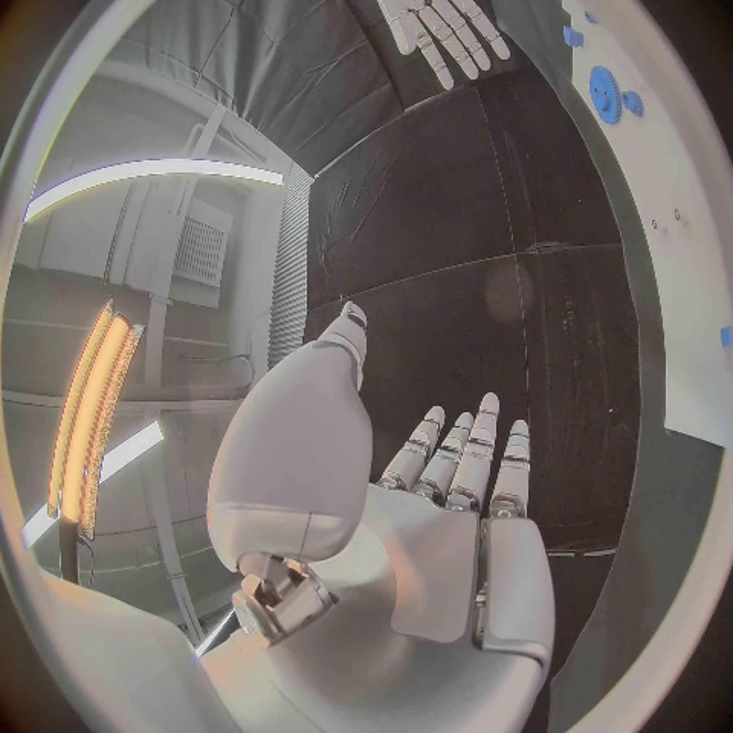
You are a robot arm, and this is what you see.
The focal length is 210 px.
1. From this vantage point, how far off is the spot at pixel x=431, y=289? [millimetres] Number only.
683
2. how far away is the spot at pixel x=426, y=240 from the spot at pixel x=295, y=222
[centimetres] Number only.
107.9
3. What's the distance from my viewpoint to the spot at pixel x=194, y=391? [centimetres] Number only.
122.6
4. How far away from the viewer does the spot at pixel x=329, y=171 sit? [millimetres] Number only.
1071
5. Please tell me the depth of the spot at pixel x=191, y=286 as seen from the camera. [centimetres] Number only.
134.7
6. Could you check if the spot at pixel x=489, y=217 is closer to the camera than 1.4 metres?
yes
